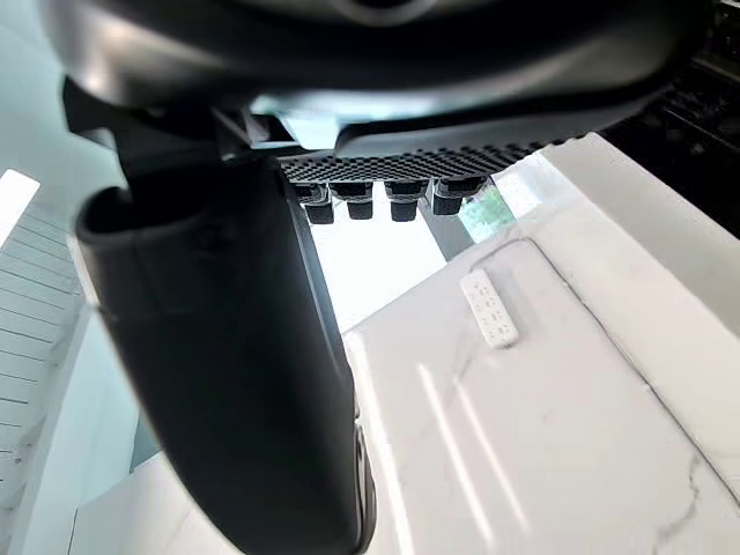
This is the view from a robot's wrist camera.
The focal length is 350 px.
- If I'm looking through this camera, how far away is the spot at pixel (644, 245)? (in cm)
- 22.7 centimeters
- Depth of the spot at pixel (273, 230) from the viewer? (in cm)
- 5.5 centimeters
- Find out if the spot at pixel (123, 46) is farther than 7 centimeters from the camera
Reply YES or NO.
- NO
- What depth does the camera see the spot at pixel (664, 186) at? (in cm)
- 22.9 centimeters
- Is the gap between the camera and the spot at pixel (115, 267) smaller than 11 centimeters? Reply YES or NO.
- YES
